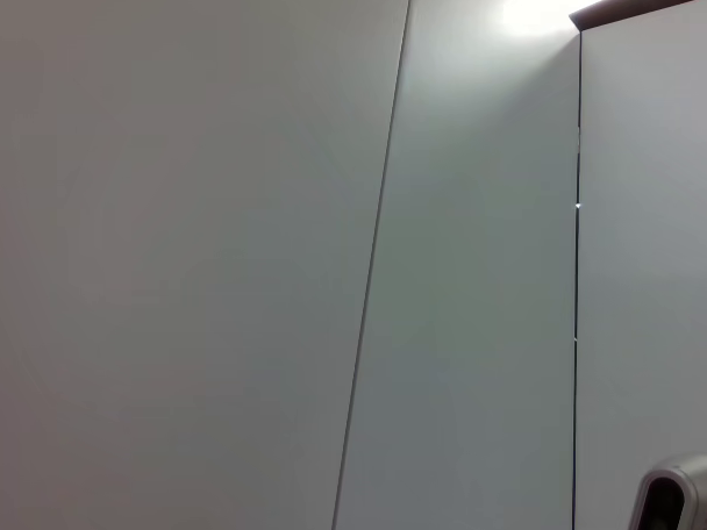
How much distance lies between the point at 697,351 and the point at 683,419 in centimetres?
8.3

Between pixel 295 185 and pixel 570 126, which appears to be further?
pixel 570 126

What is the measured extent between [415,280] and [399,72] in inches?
7.97

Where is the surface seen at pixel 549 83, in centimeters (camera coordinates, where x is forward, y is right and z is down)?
(99.9, 27.3, -25.4)

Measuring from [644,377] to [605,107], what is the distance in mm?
406

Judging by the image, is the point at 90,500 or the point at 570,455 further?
the point at 570,455

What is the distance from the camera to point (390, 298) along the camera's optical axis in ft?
2.09

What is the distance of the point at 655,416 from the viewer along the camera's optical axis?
2.865 ft

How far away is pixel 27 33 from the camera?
1.271ft

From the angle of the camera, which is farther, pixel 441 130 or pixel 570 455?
pixel 570 455

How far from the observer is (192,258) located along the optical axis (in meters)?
0.46

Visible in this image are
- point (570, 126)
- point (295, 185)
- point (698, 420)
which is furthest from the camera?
point (570, 126)

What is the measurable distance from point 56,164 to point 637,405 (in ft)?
2.48

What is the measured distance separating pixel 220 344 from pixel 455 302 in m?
0.32

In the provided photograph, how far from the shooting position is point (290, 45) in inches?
22.04

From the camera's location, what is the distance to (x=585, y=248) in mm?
1009

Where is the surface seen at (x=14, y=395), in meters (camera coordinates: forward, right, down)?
(0.365, -0.174, 0.067)

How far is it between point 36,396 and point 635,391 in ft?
2.44

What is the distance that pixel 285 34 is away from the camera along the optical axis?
55.7 centimetres

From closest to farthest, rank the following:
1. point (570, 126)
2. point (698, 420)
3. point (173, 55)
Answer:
point (173, 55)
point (698, 420)
point (570, 126)

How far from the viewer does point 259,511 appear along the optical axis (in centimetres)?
48.7

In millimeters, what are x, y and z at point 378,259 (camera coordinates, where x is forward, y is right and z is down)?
(628, 22, -5)

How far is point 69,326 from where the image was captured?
391 mm
